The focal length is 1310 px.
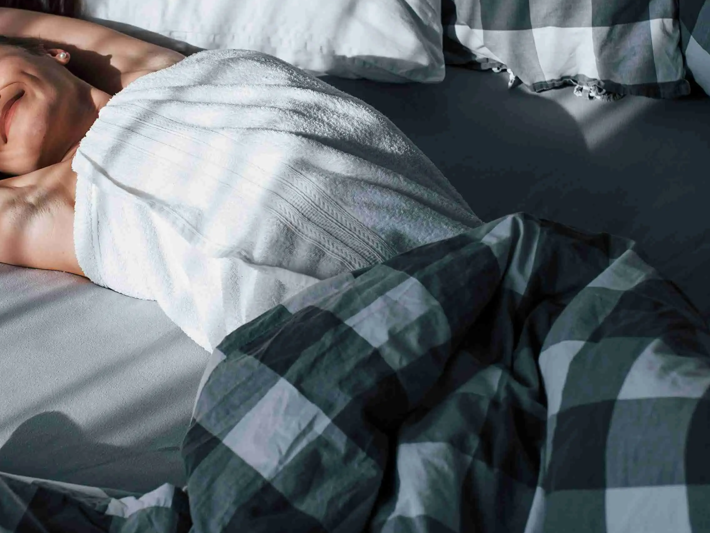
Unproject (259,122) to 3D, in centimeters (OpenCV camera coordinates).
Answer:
(-11, -16, 145)

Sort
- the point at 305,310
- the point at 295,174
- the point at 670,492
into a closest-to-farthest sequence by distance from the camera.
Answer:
the point at 670,492, the point at 305,310, the point at 295,174

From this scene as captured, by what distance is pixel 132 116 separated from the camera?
1.49m

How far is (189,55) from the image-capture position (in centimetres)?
170

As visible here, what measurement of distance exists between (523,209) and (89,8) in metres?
0.67

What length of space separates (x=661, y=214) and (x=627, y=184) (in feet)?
0.22

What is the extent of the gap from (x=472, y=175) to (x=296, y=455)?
62 cm

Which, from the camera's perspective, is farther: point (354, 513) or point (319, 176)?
point (319, 176)

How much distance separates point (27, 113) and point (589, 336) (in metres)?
0.78

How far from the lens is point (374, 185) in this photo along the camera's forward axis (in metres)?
1.39

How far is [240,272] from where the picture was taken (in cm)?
131

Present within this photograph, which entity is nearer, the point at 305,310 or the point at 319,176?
the point at 305,310

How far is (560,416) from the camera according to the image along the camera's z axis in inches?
42.6

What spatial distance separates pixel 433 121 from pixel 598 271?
0.54m

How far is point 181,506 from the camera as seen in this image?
3.67 ft

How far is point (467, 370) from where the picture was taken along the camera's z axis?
3.80ft

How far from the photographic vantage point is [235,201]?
1370 millimetres

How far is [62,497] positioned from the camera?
45.0 inches

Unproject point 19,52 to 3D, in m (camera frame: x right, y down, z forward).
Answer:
(-0.42, -0.27, 1.60)

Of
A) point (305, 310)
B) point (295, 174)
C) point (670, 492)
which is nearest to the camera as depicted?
point (670, 492)

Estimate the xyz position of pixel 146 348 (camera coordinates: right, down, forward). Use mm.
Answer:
(-221, 86, 1377)

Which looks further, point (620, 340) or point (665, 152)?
point (665, 152)

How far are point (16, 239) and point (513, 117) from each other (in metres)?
0.66
